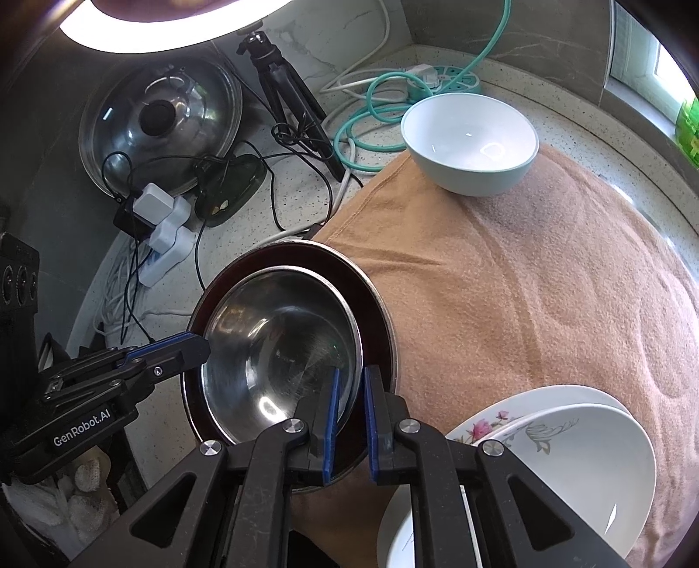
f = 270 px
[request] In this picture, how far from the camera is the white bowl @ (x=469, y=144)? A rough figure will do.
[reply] 185 mm.
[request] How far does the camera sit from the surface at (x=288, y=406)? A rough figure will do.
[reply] 161 mm.
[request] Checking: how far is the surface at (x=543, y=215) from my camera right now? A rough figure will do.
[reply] 176 mm.
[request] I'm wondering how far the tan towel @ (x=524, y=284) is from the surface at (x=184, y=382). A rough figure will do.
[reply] 243 mm.
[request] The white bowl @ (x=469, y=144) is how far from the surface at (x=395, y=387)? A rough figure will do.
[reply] 203 mm.
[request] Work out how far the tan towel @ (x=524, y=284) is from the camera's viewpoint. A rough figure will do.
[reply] 166 mm.
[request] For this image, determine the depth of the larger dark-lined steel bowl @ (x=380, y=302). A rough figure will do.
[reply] 126 mm.
